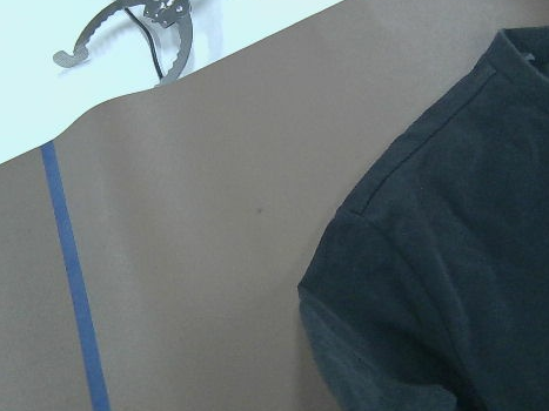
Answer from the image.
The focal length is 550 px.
> Checking: how far is the spot at 105,257 from my camera right now?
In this image, the depth of the spot at 105,257 is roughly 34.2 centimeters.
> Need depth of the spot at 57,316 from the camera.
The range from the camera to the spot at 57,316 is 33.7 centimeters.
> Is the spot at 132,152 at less than 30 centimeters from the camera? True or false?
False.
> What's the depth to the spot at 433,194?
The z-distance from the camera to the spot at 433,194 is 29.7 centimeters.
> How far is the spot at 474,79 from where the picture was taken?
The distance between the lens and the spot at 474,79 is 31.5 centimeters.
> How far into the scene is the spot at 476,82, counting from the camera?
The estimated depth of the spot at 476,82 from the camera is 31.3 centimeters.
> Please determine how far apart the spot at 476,82 and the spot at 132,152 are.
Taking depth into account, the spot at 476,82 and the spot at 132,152 are 22.1 centimeters apart.
> I'd like to know the distance between the spot at 105,257 and the spot at 309,324.
A string stretched from the spot at 105,257 to the spot at 309,324 would measure 13.6 centimeters.
